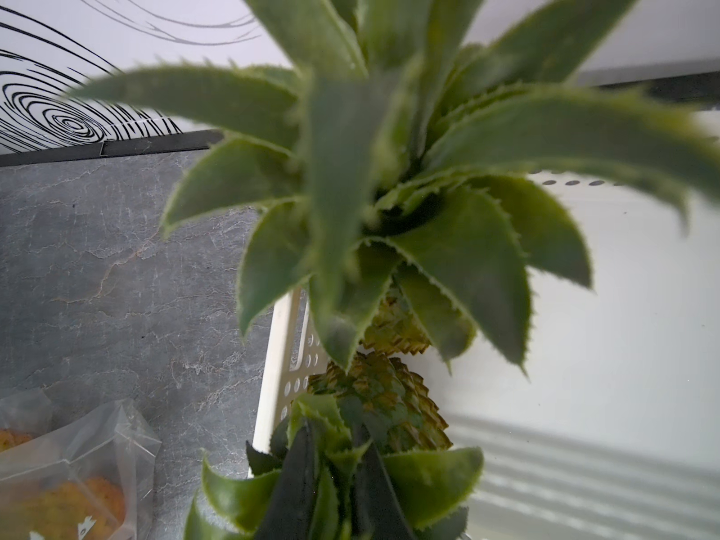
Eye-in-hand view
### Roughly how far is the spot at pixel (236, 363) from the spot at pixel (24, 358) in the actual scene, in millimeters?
about 288 millimeters

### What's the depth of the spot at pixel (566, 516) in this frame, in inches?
about 8.7 inches

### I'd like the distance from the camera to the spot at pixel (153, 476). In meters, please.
about 0.274 meters

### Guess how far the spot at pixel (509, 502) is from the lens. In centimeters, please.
about 22.6 centimeters

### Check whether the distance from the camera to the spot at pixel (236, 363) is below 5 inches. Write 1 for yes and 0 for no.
0

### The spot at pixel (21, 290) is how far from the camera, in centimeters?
about 34.4 centimeters

